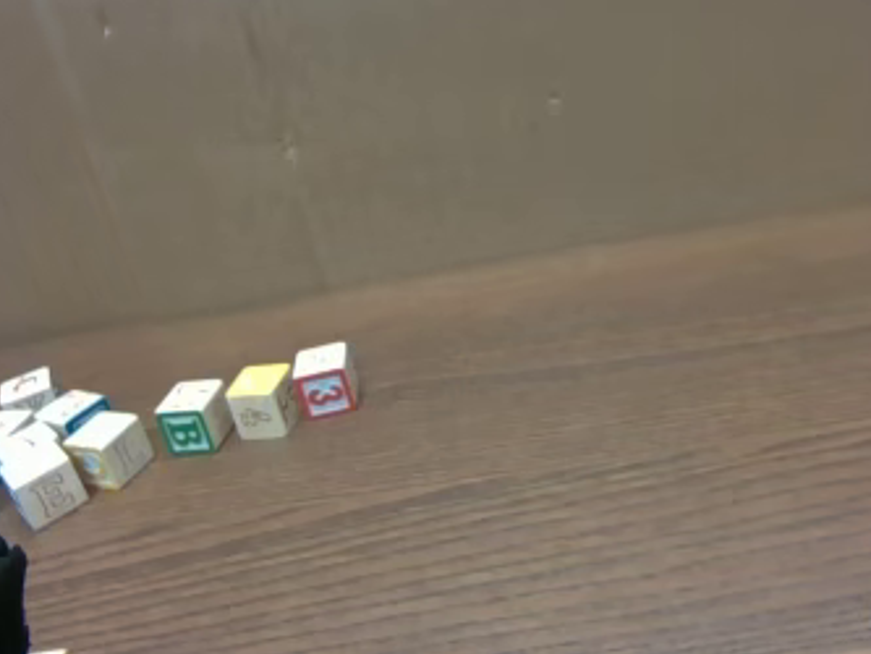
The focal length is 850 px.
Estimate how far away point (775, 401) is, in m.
0.417
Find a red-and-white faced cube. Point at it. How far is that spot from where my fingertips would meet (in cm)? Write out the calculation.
Where the fingertips would meet: at (472, 582), depth ≈ 9.5 cm
Red-and-white faced cube: at (328, 380), depth ≈ 48.0 cm
Forward = object depth - fingertip depth = 48.0 - 9.5 = 38.5 cm
Right of the fingertips ≈ -8.2 cm
Down from the fingertips ≈ 2.7 cm
Straight-line distance = √(forward² + right² + down²) = √(38.5² + (-8.2)² + 2.7²) = 39.5 cm
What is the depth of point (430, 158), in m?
0.608
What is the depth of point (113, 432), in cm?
46.3
